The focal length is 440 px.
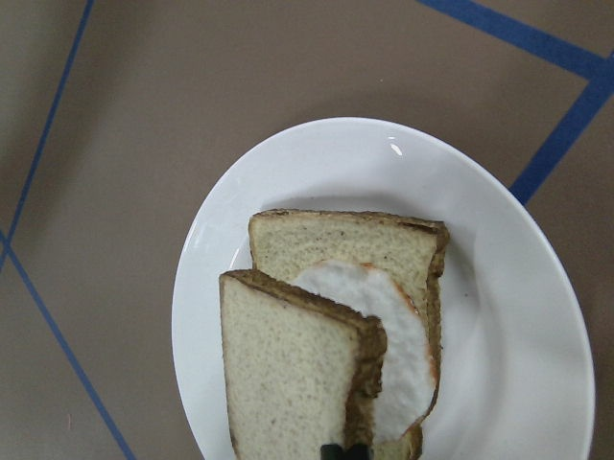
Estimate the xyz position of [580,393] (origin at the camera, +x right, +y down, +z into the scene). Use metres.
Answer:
(0.095, 0.057, 0.153)

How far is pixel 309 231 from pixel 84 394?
303 millimetres

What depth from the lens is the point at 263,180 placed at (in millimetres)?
241

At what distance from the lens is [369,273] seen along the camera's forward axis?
0.18 m

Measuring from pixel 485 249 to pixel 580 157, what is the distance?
55 mm

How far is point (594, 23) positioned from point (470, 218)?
0.10 meters

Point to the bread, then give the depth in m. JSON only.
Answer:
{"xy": [289, 375], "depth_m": 0.174}

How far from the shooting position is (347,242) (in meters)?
0.19

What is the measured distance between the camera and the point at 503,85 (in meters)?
0.20

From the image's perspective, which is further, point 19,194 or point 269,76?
point 19,194

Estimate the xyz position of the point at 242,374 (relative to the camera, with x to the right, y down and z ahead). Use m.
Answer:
(-0.030, 0.066, 0.201)

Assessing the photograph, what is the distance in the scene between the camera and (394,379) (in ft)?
0.58

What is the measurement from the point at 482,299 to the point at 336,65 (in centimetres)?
14.6

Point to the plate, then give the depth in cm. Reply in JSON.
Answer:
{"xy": [480, 220], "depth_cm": 17.4}

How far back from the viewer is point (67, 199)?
0.40 metres

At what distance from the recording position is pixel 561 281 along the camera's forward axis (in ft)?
0.50

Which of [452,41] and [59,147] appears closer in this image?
[452,41]

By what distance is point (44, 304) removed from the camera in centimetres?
42.6

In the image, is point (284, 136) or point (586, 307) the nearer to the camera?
point (586, 307)
